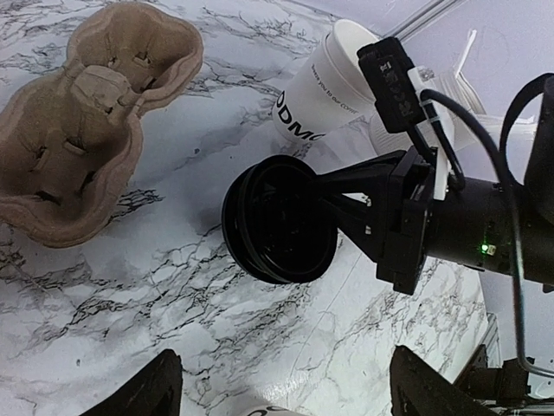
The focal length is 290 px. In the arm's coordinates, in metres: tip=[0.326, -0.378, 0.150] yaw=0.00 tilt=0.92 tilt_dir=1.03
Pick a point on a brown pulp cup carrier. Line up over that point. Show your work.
Brown pulp cup carrier: pixel (72, 132)
Where the gripper would land: (185, 332)
Gap right in the picture ≈ -0.108 m
Gap up in the picture ≈ 0.134 m
Picture right, in the arm's axes = (cos(yaw), sin(yaw)) = (cos(0.00), sin(0.00)) = (1.000, 0.000)
Picture up, in the arm's axes = (-sin(yaw), cos(yaw)) = (0.000, 1.000)
Move = gap right × picture right + gap up × picture up = -0.108 × (1.000, 0.000) + 0.134 × (0.000, 1.000) = (-0.108, 0.134) m
Target = tip + move = (0.326, -0.378) + (-0.108, 0.134) = (0.218, -0.244) m
Length of the move = √((-0.108)² + 0.134²) = 0.172 m
Lined up already (within 0.02 m)? 0.172 ≥ 0.02, so no
